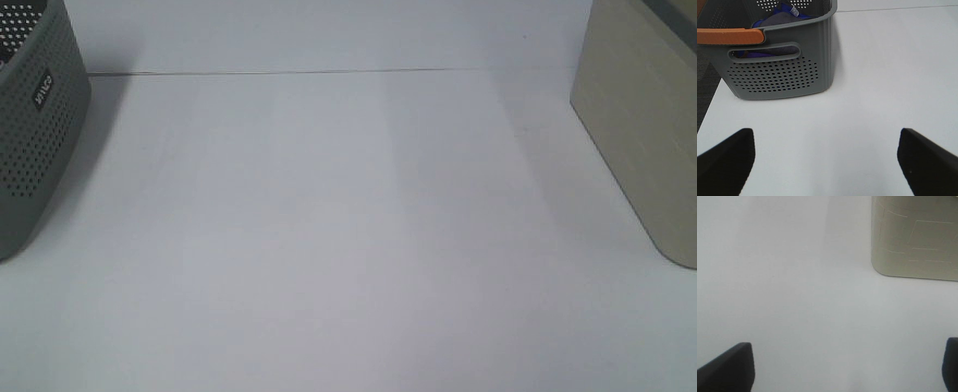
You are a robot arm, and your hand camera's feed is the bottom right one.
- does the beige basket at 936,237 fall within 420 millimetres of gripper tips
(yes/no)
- yes
